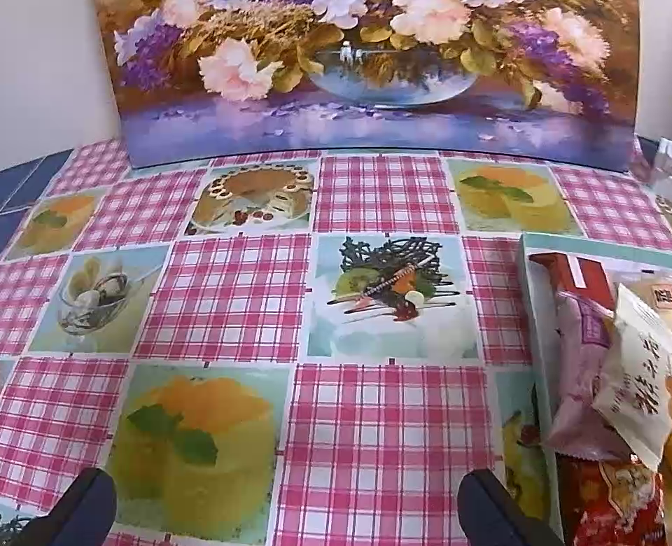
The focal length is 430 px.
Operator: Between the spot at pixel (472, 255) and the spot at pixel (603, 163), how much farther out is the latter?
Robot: 0.087 meters behind.
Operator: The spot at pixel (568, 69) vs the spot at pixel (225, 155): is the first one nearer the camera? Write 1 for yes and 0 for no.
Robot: 1
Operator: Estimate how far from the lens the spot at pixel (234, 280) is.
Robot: Somewhere near 0.332 meters.
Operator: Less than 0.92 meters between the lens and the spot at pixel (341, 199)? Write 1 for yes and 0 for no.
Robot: 1
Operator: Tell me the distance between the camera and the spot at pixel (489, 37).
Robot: That's 0.374 meters.
